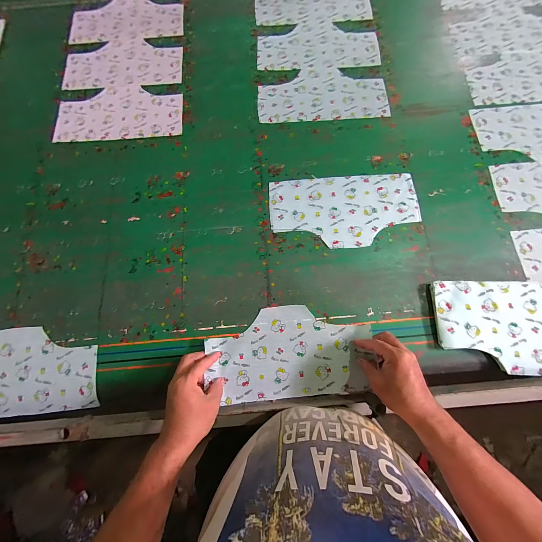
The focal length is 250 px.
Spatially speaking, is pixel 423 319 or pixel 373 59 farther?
pixel 373 59

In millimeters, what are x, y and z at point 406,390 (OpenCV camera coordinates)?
(206, 182, 377)

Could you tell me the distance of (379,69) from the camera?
2.206 feet

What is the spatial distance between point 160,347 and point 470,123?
90.3cm

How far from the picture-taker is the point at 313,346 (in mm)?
488

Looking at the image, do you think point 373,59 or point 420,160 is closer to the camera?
point 420,160

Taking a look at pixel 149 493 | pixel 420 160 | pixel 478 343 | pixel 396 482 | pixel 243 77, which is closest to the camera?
pixel 396 482

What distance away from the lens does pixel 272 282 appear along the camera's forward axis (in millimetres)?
521

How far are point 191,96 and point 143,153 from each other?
8.04 inches

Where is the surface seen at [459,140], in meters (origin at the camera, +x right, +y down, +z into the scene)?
(0.464, -0.322, 0.611)

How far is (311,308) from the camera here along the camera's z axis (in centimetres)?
50.7

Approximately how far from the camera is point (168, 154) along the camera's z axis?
2.005 ft

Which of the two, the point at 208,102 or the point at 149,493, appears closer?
the point at 149,493

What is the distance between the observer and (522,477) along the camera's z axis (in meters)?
1.288

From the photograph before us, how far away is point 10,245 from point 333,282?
726 millimetres

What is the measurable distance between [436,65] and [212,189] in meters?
0.704

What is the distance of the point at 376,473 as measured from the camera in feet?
0.913

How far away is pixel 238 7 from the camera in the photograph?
750 millimetres

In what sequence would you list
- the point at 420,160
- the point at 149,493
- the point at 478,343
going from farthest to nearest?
the point at 420,160 → the point at 478,343 → the point at 149,493

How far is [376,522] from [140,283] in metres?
0.524

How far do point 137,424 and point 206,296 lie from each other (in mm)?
268

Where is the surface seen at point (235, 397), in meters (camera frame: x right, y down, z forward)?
(-0.067, 0.237, 0.465)

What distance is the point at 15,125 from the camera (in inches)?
25.55
